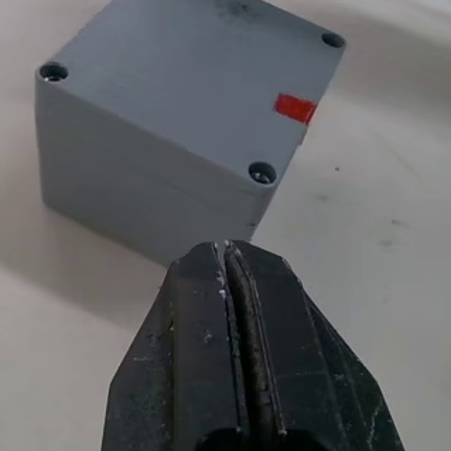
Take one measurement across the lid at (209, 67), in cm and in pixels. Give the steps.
Real size ≈ 6.9 cm
Edge pixels: (98, 16), (311, 115)
Size in pixels = sqrt((311 - 98)^2 + (115 - 16)^2) = 235 px
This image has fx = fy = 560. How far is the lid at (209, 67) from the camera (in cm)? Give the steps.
Depth = focal length * real size / size in pixels = 560 * 6.9 / 235 = 16.4 cm
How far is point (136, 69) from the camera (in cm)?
15.5
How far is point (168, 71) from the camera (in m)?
0.158
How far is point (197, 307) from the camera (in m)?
0.073
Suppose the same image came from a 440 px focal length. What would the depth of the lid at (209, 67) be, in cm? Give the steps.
Depth = focal length * real size / size in pixels = 440 * 6.9 / 235 = 12.9 cm
